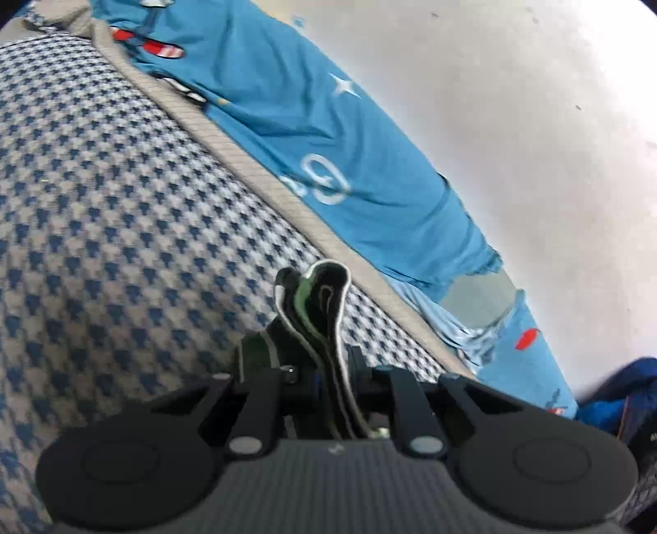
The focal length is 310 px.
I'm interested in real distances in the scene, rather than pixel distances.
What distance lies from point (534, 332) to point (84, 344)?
67.3 centimetres

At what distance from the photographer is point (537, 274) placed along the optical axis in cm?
52.2

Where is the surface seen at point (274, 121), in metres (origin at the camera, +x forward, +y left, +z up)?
(0.342, 0.077, 0.204)

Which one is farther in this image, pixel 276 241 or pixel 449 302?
pixel 449 302

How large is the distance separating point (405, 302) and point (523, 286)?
29.7 cm

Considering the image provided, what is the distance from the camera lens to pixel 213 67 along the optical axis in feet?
1.009

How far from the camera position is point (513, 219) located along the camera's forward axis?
476mm

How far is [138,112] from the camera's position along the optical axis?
26.3 cm

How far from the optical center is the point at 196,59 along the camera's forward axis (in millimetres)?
302

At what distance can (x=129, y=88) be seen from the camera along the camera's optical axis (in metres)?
0.265

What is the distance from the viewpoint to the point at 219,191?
0.310m

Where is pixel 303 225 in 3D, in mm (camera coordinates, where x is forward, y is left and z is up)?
(379, 40, 73)

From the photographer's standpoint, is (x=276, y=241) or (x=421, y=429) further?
(x=276, y=241)

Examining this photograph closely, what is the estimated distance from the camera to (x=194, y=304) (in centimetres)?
22.6

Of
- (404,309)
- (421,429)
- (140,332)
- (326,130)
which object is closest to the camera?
(421,429)

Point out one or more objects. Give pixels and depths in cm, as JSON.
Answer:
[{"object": "checked cushion", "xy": [123, 184], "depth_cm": 21.7}]

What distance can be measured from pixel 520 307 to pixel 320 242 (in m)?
0.384

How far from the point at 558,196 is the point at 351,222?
1.289ft
